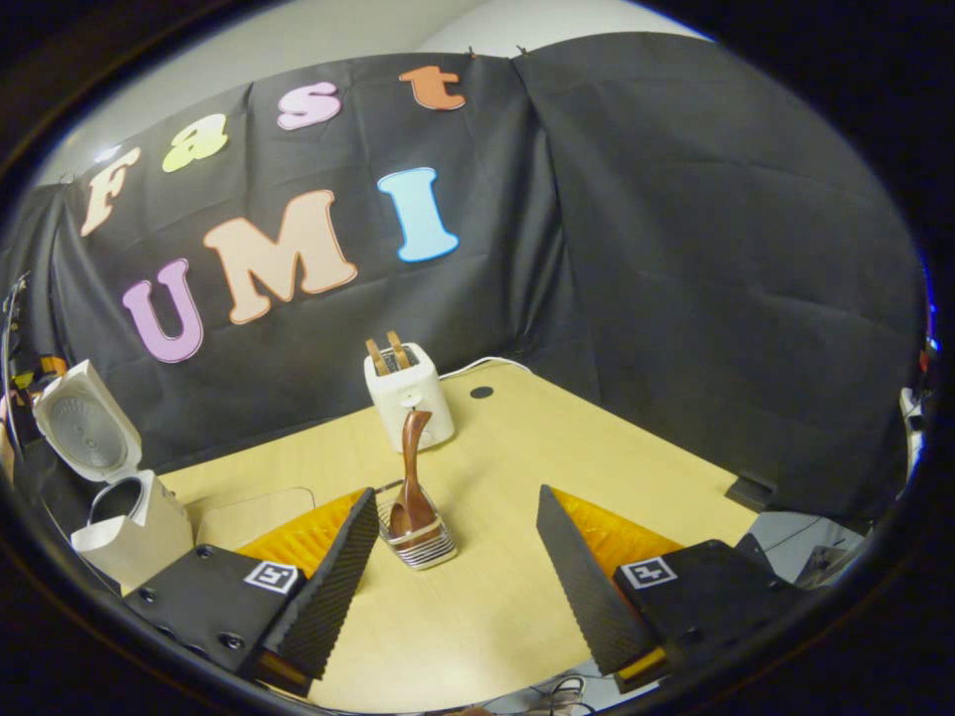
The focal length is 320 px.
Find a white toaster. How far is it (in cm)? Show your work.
Pixel: (408, 393)
Endpoints: (374, 403), (438, 380)
Apparent size = √((438 − 374)² + (403 − 380)²) = 68 px
Real size ≈ 12.0 cm
Depth = focal length × real size ÷ apparent size = 320 × 12.0 ÷ 68 = 56.5 cm
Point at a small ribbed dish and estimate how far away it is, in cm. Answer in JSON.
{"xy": [423, 547], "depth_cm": 31.5}
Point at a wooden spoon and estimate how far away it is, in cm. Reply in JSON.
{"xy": [412, 467], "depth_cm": 35.5}
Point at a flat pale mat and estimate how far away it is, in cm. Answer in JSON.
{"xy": [256, 512], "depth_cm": 45.5}
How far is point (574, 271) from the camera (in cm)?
92.3
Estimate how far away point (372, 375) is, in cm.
57.0
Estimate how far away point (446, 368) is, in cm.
89.1
